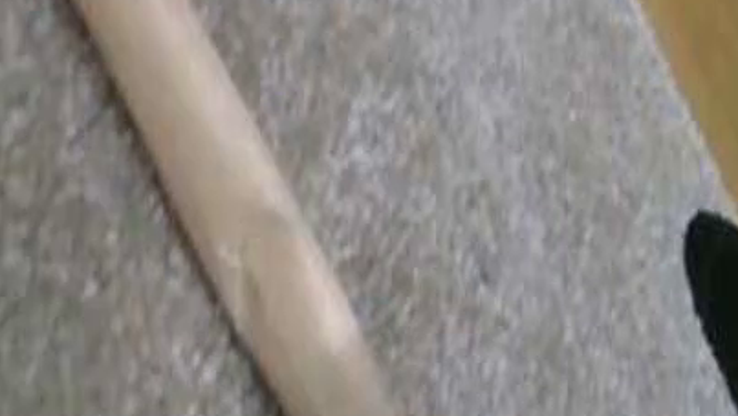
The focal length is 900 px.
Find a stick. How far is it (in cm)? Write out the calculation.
Location: (206, 145)
Edge pixels: (183, 234), (285, 181)
Size in pixels = √((285 − 183)² + (234 − 181)²) = 115 px
Actual size ≈ 1.9 cm
Distance = focal length × actual size ÷ size in pixels = 900 × 1.9 ÷ 115 = 14.9 cm
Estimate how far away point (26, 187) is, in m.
0.139
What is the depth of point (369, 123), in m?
0.203
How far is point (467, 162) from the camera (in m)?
0.227
